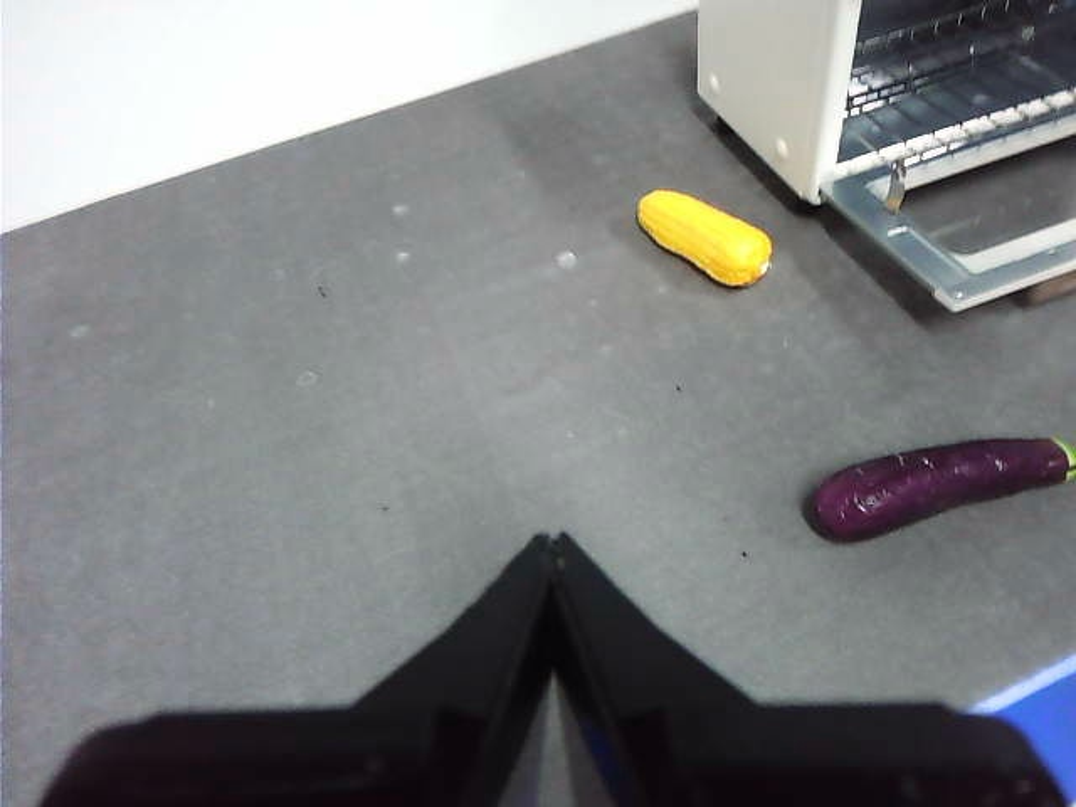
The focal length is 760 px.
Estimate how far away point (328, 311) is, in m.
0.638
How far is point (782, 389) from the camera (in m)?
0.520
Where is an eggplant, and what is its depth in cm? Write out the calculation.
Location: (933, 483)
Opposite edges: (930, 447), (948, 510)
Size in the image = sqrt((948 - 930)**2 + (510 - 447)**2) = 66 px
Physical size ~ 3.6 cm
Distance = focal length * physical size / size in the image = 760 * 3.6 / 66 = 41.5 cm
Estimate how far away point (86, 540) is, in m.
0.517
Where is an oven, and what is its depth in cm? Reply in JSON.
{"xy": [767, 74], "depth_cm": 59.4}
